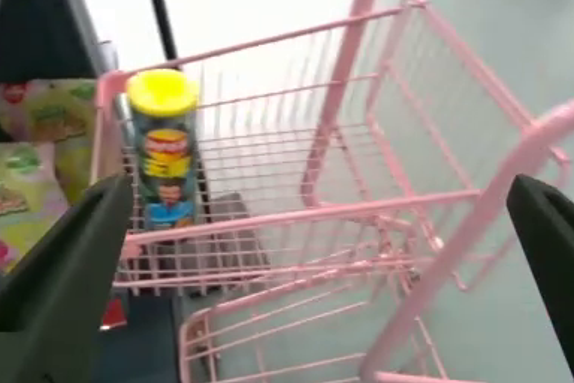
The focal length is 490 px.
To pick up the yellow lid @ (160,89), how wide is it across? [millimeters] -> The yellow lid @ (160,89): about 65 millimeters.
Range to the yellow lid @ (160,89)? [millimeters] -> Somewhere near 468 millimeters.
